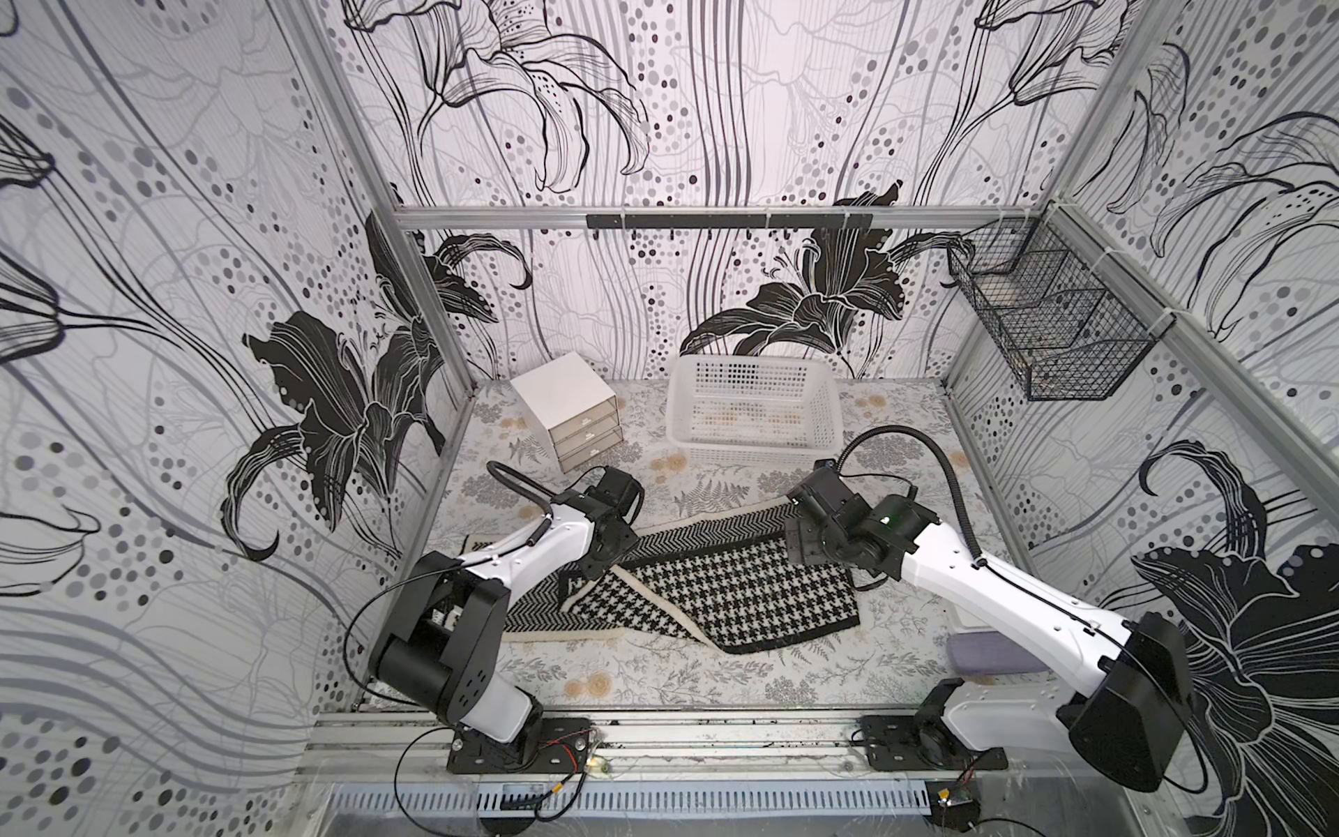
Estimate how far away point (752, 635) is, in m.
0.853
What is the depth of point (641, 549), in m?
0.952
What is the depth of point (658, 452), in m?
1.110
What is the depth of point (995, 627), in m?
0.488
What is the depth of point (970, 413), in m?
1.216
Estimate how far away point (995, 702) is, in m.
0.579
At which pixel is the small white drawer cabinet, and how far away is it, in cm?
(578, 416), 99.8 cm
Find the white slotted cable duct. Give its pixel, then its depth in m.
(880, 796), 0.712 m
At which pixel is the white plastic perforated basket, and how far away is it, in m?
(724, 410), 1.168 m
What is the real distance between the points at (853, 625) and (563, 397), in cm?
67.1
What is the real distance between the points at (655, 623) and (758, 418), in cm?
51.3
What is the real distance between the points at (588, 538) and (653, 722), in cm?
35.7
